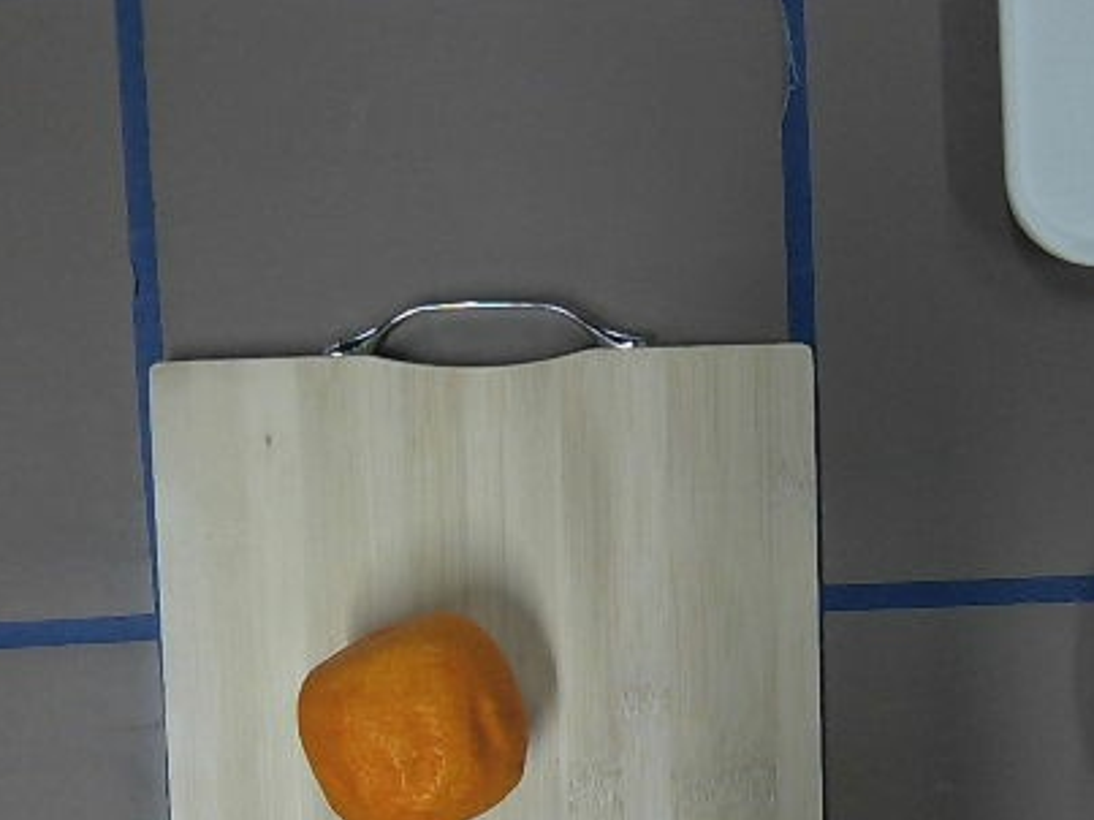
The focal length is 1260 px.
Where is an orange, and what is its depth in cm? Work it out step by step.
Pixel: (411, 715)
Edges: (312, 771), (517, 689)
Size in the image = √((517 - 312)² + (771 - 689)²) = 221 px
Physical size ≈ 7.1 cm
Depth = focal length · physical size / size in the image = 1260 · 7.1 / 221 = 40.5 cm
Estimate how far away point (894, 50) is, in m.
0.446
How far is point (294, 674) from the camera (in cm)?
45.8
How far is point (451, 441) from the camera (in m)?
0.451
